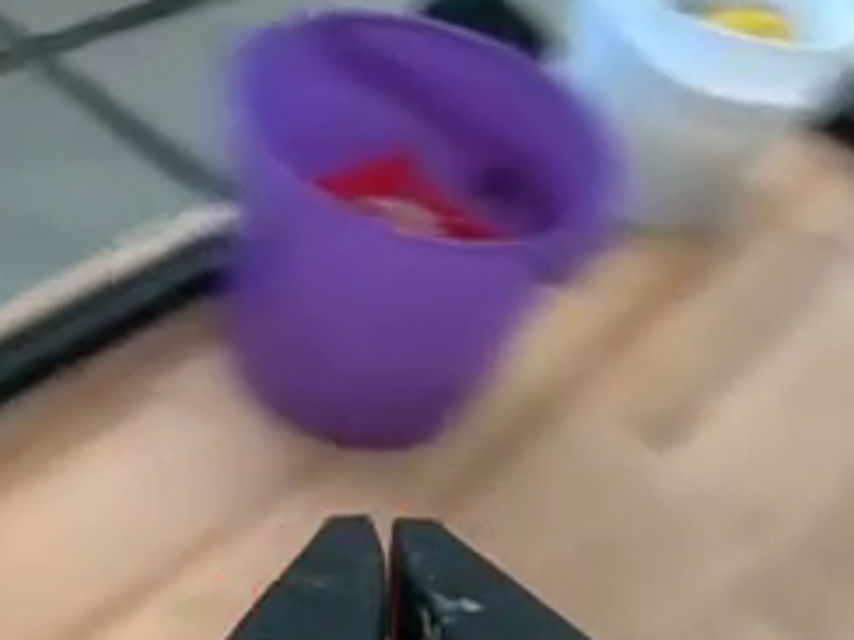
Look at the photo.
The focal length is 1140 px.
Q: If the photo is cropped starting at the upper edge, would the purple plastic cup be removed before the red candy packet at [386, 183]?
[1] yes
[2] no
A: 2
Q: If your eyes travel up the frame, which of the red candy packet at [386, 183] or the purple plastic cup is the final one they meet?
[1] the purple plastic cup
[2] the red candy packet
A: 2
